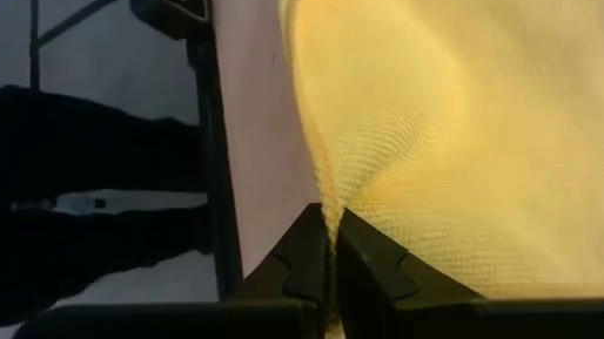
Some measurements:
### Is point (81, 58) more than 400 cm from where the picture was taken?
no

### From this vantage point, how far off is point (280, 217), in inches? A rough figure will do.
9 in

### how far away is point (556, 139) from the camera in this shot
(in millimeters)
157 mm

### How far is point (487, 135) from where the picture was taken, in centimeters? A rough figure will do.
16 cm

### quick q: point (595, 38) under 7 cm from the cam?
no

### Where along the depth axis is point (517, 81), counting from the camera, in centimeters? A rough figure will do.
17 cm

